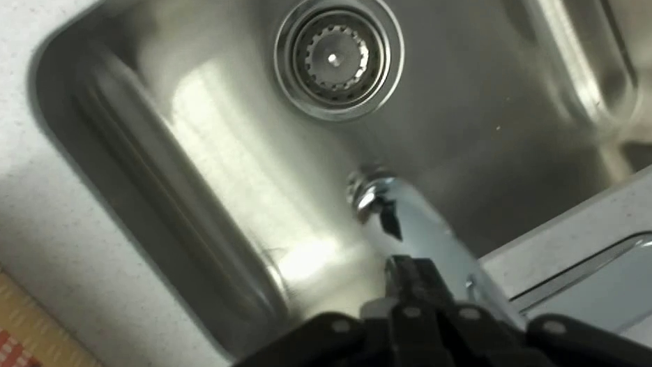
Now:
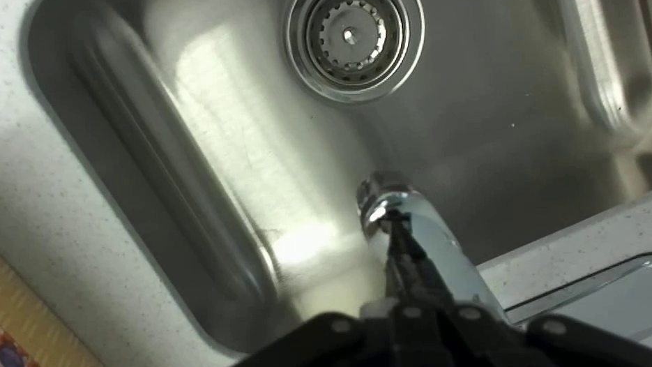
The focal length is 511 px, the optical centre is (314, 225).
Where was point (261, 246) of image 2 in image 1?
[268, 265]
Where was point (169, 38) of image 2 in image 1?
[164, 75]
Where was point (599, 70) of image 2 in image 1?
[573, 69]
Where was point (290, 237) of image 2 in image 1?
[294, 255]
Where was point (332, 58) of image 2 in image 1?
[319, 81]
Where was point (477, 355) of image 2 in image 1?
on the gripper
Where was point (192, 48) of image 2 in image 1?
[185, 83]
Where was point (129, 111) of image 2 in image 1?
[132, 145]
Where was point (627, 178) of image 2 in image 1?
[614, 167]
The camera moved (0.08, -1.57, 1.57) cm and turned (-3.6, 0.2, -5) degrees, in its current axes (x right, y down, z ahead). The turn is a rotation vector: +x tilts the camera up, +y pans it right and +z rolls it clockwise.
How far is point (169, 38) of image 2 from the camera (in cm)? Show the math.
Match in image 1: (164, 75)
Lens distortion: small
With the camera's turn undone = (164, 75) rotated by (3.6, -0.2, 5) degrees = (174, 26)
Disparity in y = 26 - 38 = -12 px
Pixels from centre = 26 - 225 = -199 px
Depth = (focal length * move down - pixels from centre * move ahead) / disparity = (511 * (-1.57) - (-199) * 1.57) / (-12) = (-802.27 - (-312.43)) / (-12) = -489.84 / (-12) = 40.8 cm
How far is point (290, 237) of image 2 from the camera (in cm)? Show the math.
Match in image 1: (294, 255)
Lens distortion: small
With the camera's turn undone = (294, 255) rotated by (3.6, -0.2, 5) degrees = (291, 221)
Disparity in y = 221 - 237 = -16 px
Pixels from centre = 221 - 225 = -4 px
Depth = (focal length * move down - pixels from centre * move ahead) / disparity = (511 * (-1.57) - (-4) * 1.57) / (-16) = (-802.27 - (-6.28)) / (-16) = -795.99 / (-16) = 49.7 cm
